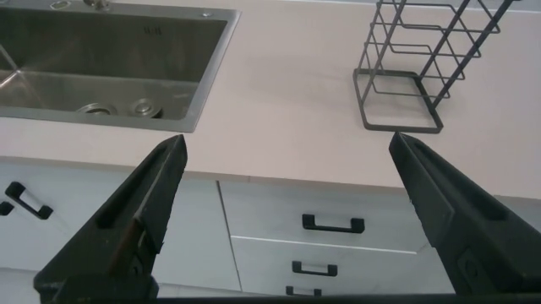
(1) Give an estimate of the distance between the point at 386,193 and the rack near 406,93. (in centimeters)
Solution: It's about 22.8 centimeters.
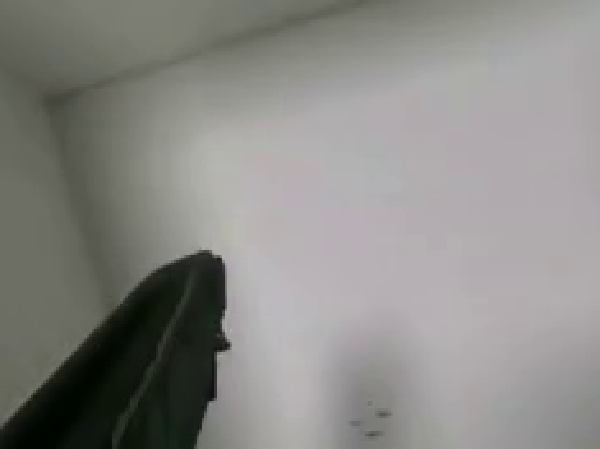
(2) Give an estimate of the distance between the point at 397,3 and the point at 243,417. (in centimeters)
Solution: It's about 12.7 centimeters.
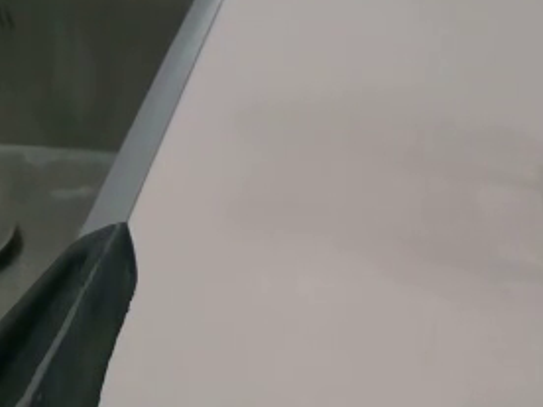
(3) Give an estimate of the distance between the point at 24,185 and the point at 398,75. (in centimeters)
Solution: It's about 40.6 centimeters.
